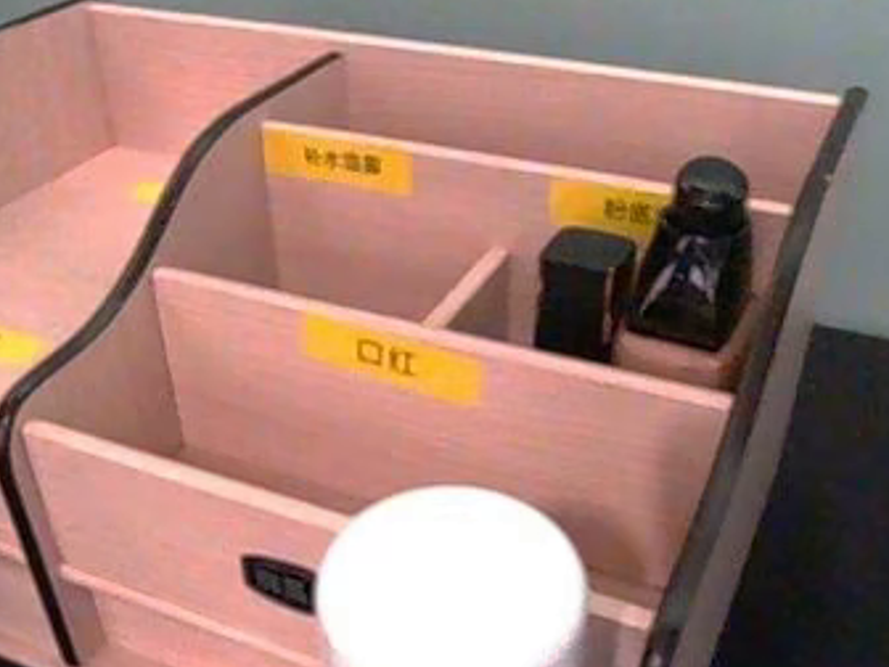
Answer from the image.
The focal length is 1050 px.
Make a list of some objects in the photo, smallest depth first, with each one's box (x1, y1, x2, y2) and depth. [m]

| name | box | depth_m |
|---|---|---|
| black cosmetic bottle cap | [672, 156, 749, 236] | 0.232 |
| black glass bottle | [627, 156, 751, 352] | 0.238 |
| black plastic part | [241, 556, 318, 614] | 0.239 |
| black plastic part | [534, 228, 635, 363] | 0.247 |

